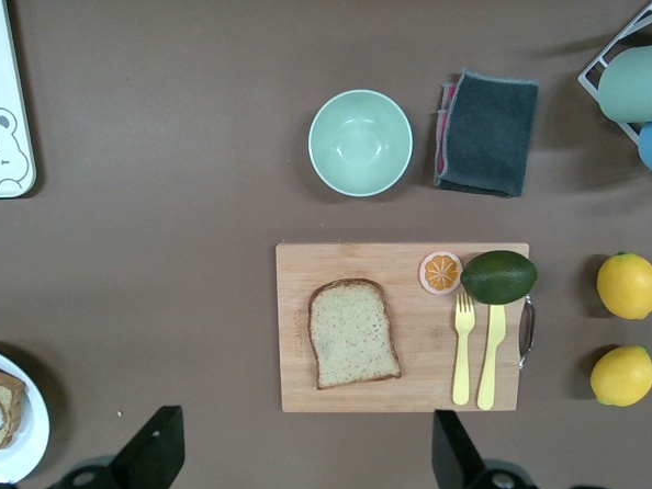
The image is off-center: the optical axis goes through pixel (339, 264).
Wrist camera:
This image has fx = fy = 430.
> Describe the orange slice's position with the gripper's fingertips as the reference point: three values x, y, z in centimeters, camera axes x right, y down, z forward.
(14.1, -5.4, 38.6)
